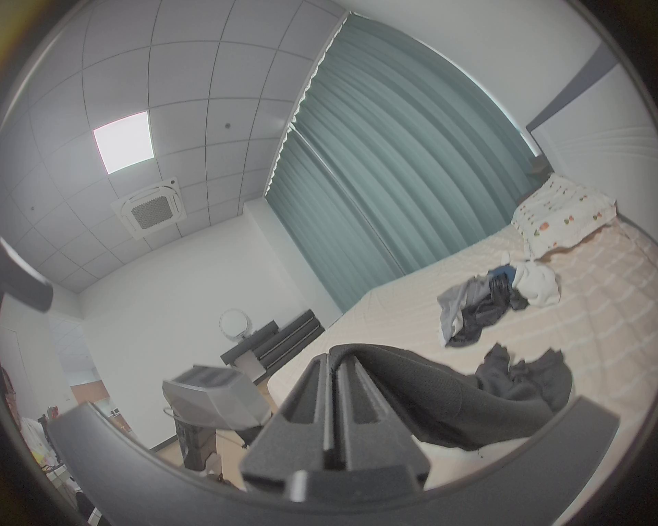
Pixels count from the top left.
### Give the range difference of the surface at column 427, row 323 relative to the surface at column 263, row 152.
-168 cm

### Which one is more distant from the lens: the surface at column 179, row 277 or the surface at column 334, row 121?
The surface at column 179, row 277

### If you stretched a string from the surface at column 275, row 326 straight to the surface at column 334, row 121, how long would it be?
296 cm

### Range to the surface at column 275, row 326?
268 cm

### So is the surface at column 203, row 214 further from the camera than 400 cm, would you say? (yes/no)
No

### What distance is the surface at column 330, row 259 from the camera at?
286 cm

